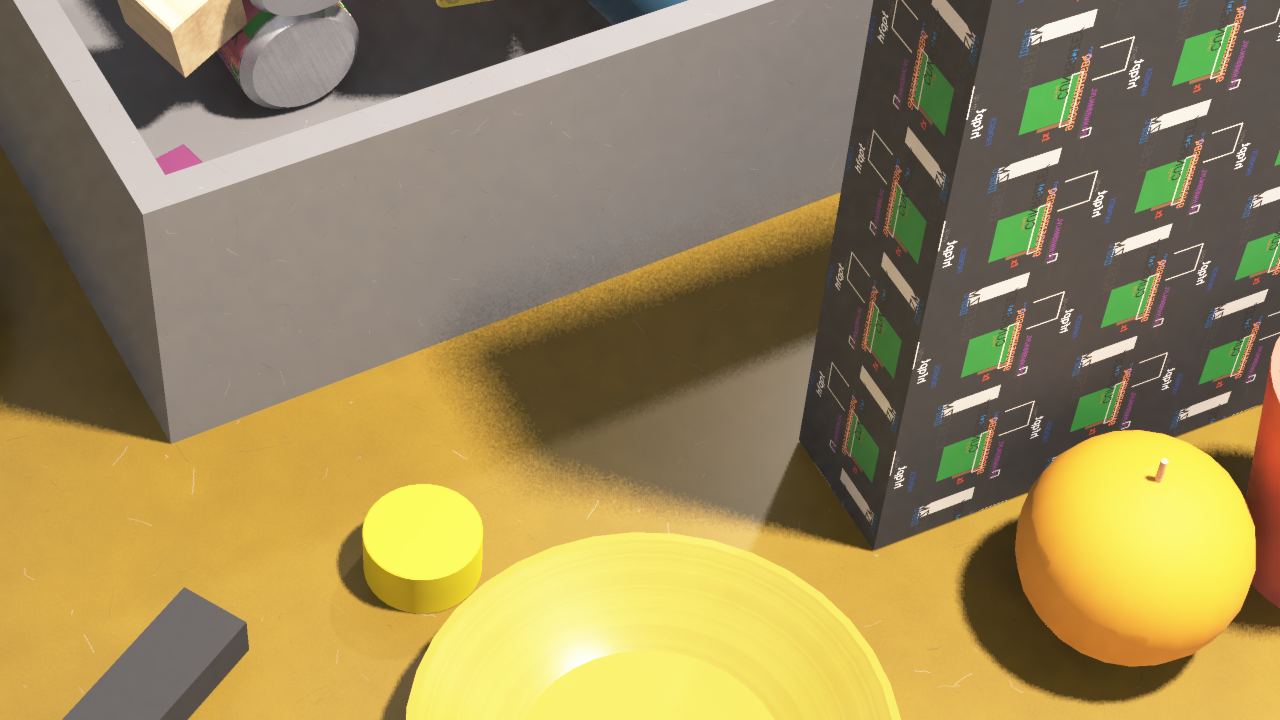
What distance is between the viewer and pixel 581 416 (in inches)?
37.45

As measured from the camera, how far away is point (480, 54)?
1074mm

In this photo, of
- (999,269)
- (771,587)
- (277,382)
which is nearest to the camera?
(999,269)

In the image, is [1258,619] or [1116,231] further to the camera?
[1258,619]

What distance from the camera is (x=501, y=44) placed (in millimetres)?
1079

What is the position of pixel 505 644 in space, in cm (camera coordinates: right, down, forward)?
(-4.6, 9.7, 86.5)

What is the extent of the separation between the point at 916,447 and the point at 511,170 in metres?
0.178

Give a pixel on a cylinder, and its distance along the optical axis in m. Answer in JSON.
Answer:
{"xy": [422, 548], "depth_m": 0.881}

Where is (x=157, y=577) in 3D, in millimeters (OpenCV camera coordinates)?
(-169, 76, 891)

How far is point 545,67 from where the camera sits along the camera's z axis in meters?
0.899

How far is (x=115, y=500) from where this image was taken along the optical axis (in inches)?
35.92

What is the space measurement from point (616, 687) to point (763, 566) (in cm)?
6.6

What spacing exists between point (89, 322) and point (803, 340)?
0.273 m

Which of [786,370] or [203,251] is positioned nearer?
[203,251]

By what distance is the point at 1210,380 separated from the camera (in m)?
0.942

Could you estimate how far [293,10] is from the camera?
0.995 metres

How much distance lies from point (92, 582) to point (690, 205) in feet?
0.892

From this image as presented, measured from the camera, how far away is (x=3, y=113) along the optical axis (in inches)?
39.27
